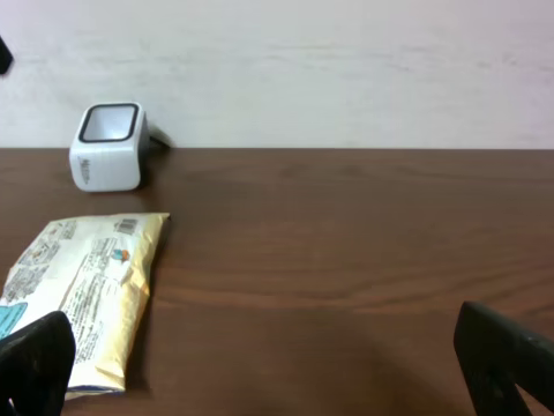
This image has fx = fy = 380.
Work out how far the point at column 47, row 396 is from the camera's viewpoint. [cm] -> Its depth is about 8.1 centimetres.
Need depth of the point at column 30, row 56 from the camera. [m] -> Estimated at 0.527 metres.
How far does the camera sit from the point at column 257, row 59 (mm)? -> Roughly 525 millimetres from the viewpoint.
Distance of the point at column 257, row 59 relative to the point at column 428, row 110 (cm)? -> 25.9 centimetres or so.
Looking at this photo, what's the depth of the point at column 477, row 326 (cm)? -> Somewhere near 8.8 centimetres.
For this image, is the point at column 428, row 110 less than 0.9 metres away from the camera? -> yep
